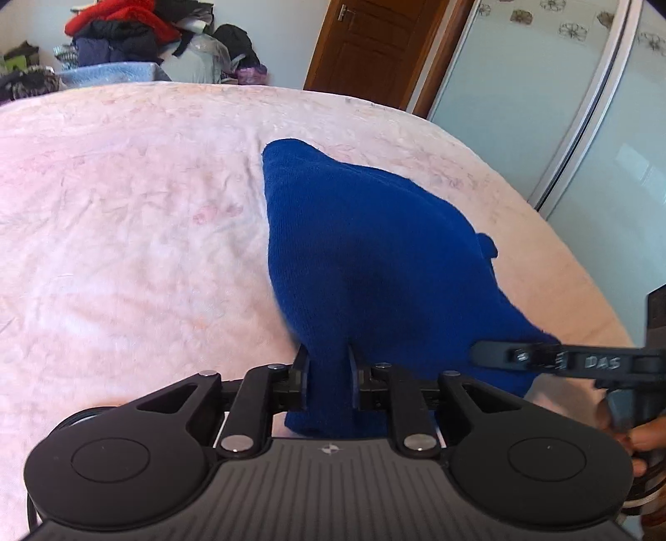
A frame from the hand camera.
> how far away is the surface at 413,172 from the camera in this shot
about 44.4 centimetres
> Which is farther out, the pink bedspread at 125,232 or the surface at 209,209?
the surface at 209,209
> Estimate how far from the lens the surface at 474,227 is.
about 37.9 centimetres
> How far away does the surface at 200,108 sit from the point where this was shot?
about 43.4 centimetres
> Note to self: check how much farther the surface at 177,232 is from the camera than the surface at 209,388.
about 14.7 centimetres
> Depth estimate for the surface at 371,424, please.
about 13.6 centimetres
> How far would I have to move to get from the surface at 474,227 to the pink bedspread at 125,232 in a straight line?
about 39.6 centimetres
